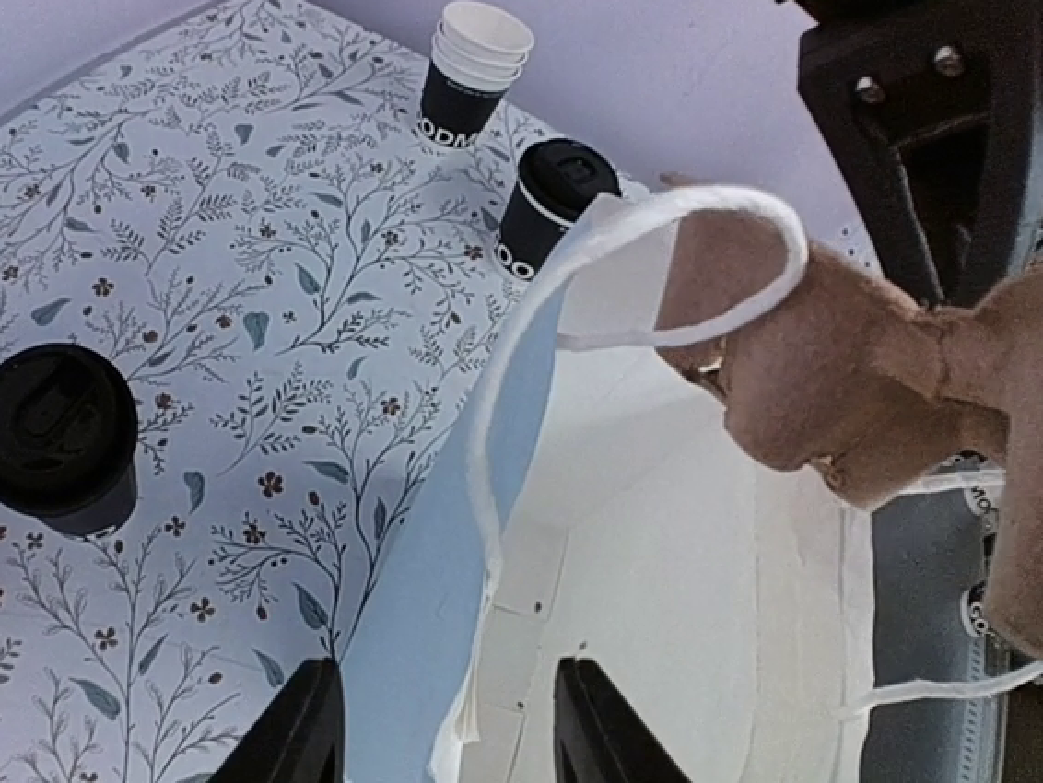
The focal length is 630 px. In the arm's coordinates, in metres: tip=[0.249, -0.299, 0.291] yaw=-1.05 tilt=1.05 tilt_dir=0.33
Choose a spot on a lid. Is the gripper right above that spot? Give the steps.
Lid: at (54, 415)
Where the gripper would land: (293, 712)
Gap right in the image: about -0.138 m
Gap up in the image: about 0.111 m
Image right, in the arm's axes = (cos(yaw), sin(yaw)) = (cos(-1.05), sin(-1.05)) = (0.498, -0.867)
Image up, in the arm's axes = (-sin(yaw), cos(yaw)) = (0.867, 0.498)
Move = gap right * image right + gap up * image up = -0.138 * (0.498, -0.867) + 0.111 * (0.867, 0.498) = (0.028, 0.175) m
Target = tip + move = (0.249, -0.299) + (0.028, 0.175) = (0.277, -0.124) m
Distance to move = sqrt(0.028^2 + 0.175^2) = 0.177 m
Lined up (within 0.02 m)? 0.177 >= 0.02, so no
